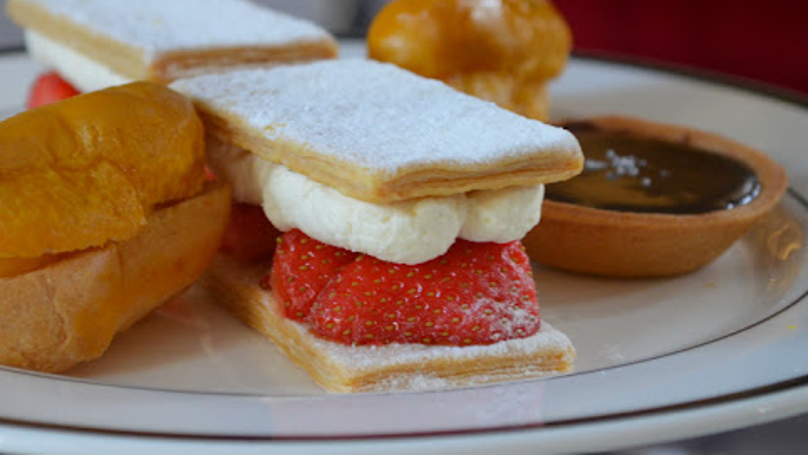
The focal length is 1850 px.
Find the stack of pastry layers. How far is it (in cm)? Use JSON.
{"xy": [381, 165], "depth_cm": 28.4}
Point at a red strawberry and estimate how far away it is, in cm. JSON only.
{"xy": [431, 299], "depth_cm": 29.6}
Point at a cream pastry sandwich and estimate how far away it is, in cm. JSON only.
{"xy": [384, 224], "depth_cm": 28.9}
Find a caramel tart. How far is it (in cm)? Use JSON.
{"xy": [652, 200], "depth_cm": 34.1}
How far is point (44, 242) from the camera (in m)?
0.286
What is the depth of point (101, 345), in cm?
30.1
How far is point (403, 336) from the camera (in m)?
0.297
